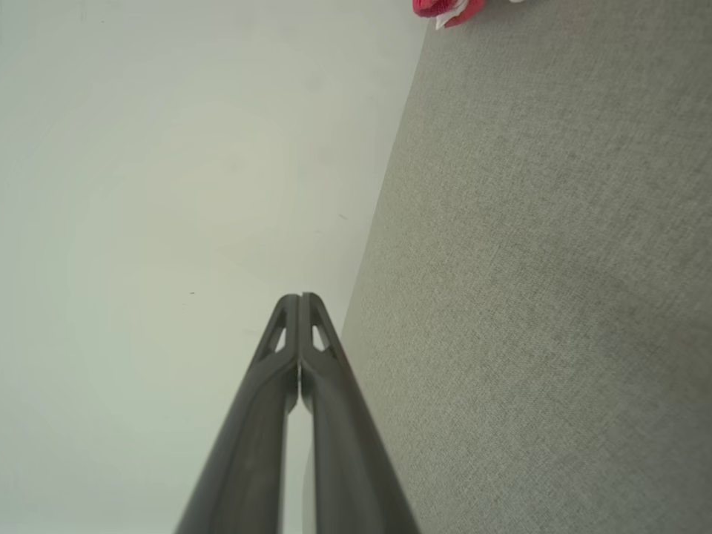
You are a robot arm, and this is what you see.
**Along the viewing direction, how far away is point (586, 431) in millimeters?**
I'd estimate 154 mm.

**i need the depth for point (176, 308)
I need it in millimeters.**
Looks like 628 mm.

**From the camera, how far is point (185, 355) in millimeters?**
The camera is 648 mm from point (185, 355).

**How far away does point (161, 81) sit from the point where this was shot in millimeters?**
490 mm from the camera.

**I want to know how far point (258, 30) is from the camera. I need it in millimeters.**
Roughly 490 mm.

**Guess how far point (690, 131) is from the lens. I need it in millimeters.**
The camera is 138 mm from point (690, 131).

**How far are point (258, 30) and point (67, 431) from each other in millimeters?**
Around 779 mm, point to point.

